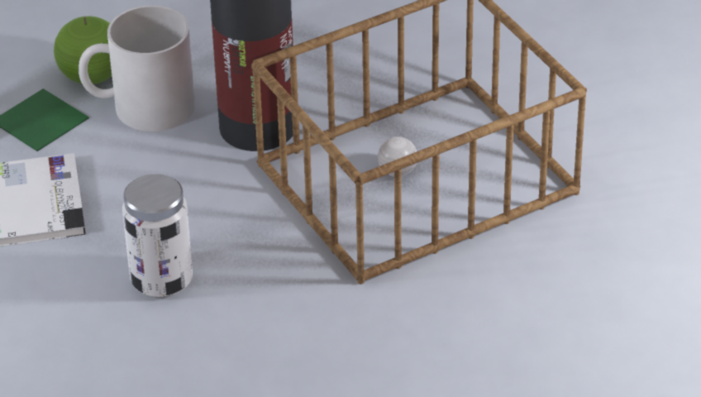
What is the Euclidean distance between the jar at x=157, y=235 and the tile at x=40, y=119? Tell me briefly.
Approximately 0.35 m.
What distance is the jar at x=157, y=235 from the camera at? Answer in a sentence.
It's about 2.28 m away.
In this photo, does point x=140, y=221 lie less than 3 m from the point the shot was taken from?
yes
